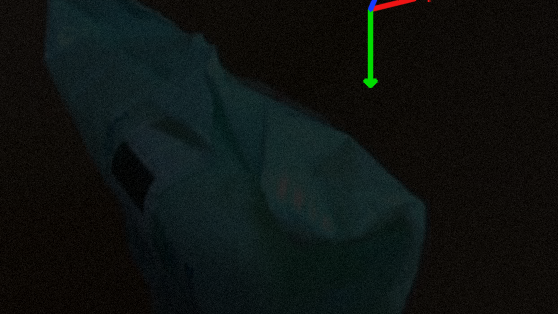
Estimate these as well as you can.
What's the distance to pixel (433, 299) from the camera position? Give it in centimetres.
56.1
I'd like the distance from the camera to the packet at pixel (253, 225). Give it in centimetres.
6.8
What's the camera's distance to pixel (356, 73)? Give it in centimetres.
58.5
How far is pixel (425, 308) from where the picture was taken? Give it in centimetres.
56.5
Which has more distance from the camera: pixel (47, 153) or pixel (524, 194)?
pixel (524, 194)
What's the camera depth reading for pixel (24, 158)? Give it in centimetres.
37.7
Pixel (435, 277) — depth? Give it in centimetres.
56.0
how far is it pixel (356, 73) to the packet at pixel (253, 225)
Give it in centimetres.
53.2
